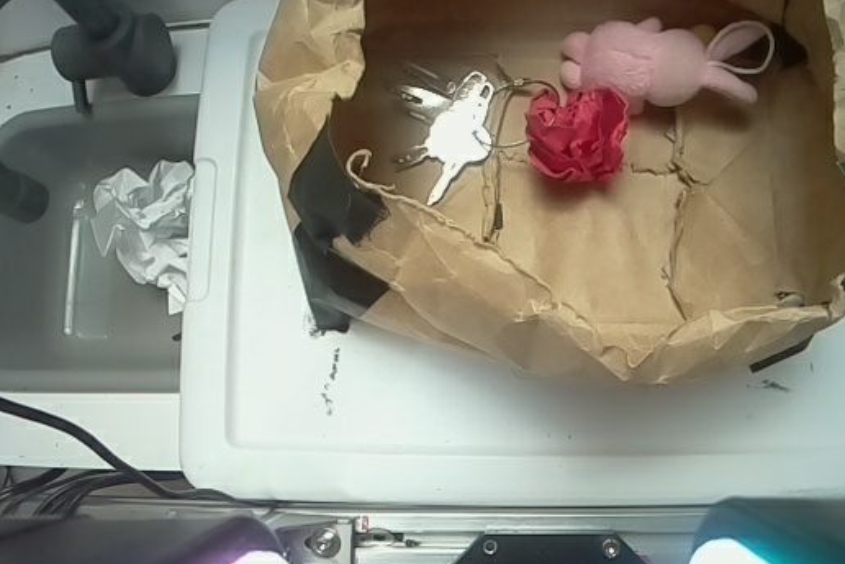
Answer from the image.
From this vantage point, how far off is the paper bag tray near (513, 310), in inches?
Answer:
6.7 in
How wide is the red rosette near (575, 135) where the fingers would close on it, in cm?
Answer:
4.8 cm
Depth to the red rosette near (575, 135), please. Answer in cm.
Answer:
26.4 cm
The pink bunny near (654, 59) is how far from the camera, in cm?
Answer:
26.8 cm
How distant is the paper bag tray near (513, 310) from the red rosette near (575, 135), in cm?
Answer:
13.8 cm
